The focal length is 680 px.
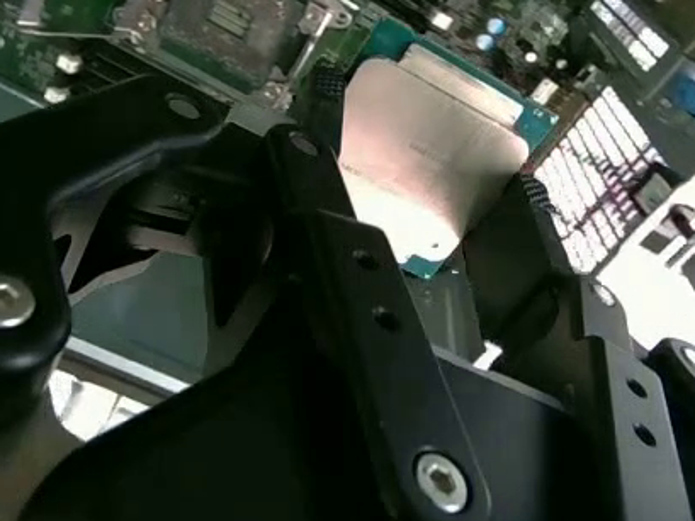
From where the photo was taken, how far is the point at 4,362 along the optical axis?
0.060m

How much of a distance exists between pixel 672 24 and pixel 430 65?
14.5cm

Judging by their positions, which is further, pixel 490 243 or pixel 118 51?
pixel 118 51

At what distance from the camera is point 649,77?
0.759 feet

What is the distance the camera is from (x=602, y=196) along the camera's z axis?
25.6 cm

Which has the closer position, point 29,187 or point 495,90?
point 29,187

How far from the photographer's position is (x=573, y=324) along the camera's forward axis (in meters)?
0.109

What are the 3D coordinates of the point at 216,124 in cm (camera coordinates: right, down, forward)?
(-2.0, -2.1, 10.5)

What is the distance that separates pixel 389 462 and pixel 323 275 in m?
0.026

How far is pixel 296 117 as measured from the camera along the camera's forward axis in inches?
5.07

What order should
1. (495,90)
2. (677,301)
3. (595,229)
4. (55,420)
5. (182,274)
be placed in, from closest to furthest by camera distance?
1. (55,420)
2. (495,90)
3. (595,229)
4. (182,274)
5. (677,301)

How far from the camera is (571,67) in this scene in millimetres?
320

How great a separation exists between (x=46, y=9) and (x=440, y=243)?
269 millimetres

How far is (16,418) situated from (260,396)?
0.076 feet

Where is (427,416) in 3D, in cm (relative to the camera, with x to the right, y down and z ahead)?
(0.8, 1.6, 6.9)

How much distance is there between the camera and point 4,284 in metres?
0.065

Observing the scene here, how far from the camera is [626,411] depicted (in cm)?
8.7
